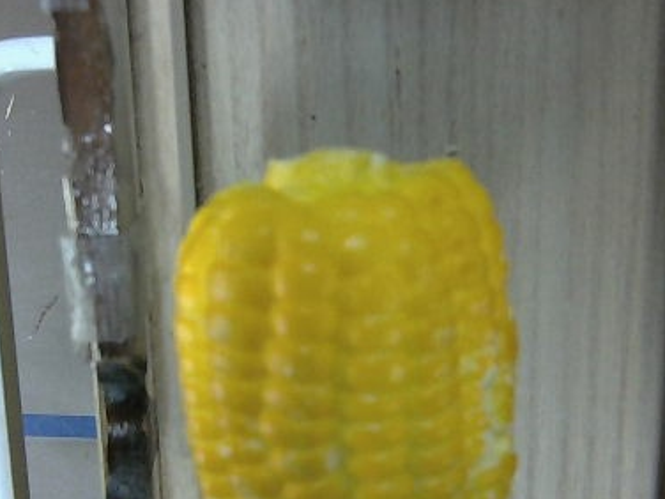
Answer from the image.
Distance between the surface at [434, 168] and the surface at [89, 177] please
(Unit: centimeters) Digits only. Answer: 6.8
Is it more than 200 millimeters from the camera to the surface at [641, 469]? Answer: yes
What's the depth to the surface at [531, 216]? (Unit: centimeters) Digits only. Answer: 23.3
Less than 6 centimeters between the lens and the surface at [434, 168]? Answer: no
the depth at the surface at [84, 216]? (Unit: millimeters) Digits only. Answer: 152
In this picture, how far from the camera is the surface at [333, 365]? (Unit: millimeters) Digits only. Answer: 103
